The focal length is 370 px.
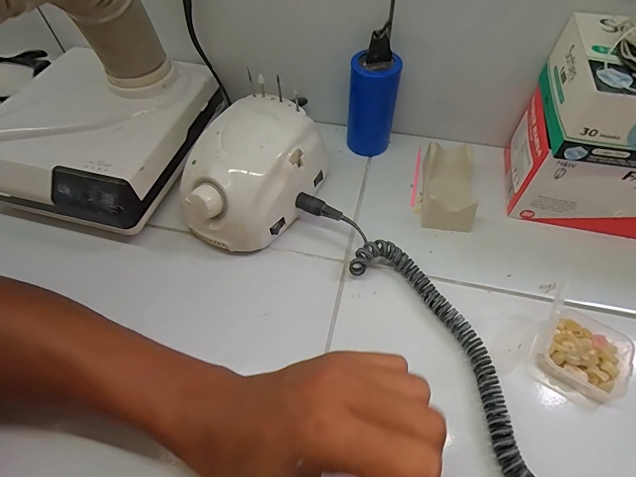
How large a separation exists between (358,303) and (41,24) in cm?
35.4

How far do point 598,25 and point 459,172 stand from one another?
0.154 m

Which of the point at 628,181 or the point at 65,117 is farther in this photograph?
the point at 65,117

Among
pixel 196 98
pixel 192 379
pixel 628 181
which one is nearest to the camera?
pixel 192 379

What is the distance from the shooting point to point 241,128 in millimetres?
327

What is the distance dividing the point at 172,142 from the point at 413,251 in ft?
0.832

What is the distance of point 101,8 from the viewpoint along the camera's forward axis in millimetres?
269

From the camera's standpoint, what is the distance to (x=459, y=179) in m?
0.383

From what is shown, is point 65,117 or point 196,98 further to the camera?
point 196,98

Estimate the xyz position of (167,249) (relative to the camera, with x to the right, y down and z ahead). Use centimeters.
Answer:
(-14.2, 1.0, 34.7)

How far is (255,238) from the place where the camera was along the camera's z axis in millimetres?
333

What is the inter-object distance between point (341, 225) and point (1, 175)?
29.8 cm

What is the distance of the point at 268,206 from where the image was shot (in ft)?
1.056

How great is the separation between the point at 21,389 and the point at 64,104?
0.246 meters

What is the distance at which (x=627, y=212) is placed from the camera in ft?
1.053

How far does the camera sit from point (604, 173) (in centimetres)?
30.1

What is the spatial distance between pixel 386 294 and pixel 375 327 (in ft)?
0.106

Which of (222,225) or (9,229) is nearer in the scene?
(222,225)

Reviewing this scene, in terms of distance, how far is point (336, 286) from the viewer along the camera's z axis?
1.086 feet

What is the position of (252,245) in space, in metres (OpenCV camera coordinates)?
(-0.060, 0.006, 0.337)

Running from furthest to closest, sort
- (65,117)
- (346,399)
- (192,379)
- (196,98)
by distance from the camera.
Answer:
(196,98) → (65,117) → (192,379) → (346,399)

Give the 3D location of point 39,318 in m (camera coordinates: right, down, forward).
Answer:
(-0.186, 0.053, 0.246)

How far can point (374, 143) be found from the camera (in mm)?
418
